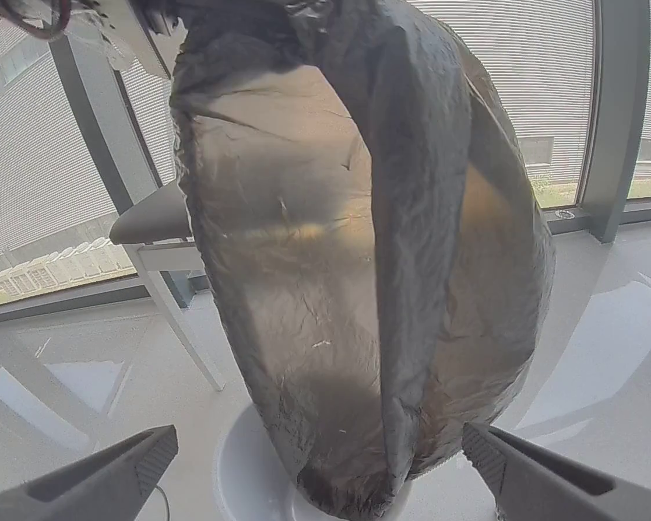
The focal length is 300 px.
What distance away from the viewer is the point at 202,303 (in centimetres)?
93.1

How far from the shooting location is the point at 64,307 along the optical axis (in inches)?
40.22

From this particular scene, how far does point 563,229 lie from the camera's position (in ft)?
2.855

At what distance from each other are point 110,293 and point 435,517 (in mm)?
1217

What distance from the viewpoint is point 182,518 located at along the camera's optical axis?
0.415 metres

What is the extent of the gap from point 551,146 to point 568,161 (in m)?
0.098

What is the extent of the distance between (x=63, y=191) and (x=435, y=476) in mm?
1306

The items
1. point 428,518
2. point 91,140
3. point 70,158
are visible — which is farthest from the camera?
point 70,158

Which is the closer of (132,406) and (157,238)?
(157,238)

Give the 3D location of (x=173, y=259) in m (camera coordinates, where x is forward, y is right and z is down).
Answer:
(0.432, -0.233, -0.003)

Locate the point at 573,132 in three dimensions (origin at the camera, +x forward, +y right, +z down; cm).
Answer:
(76.9, 80.1, -42.3)

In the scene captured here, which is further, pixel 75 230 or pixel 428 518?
pixel 75 230

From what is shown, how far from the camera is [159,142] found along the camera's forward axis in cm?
77.1

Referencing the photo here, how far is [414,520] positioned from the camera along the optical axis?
37.8 cm

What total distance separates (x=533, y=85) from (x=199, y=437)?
1271 millimetres

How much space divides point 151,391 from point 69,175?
74.6 centimetres

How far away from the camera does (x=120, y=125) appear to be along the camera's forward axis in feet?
2.188

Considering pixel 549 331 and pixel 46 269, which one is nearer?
pixel 549 331

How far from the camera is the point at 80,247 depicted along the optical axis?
0.937 meters

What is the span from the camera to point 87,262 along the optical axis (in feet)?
3.214

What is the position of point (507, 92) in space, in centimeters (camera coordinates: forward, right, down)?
(72.4, 52.1, -48.4)

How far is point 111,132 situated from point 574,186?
56.63 inches

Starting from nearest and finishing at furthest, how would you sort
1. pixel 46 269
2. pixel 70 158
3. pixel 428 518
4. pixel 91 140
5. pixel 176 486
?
pixel 428 518, pixel 176 486, pixel 91 140, pixel 70 158, pixel 46 269
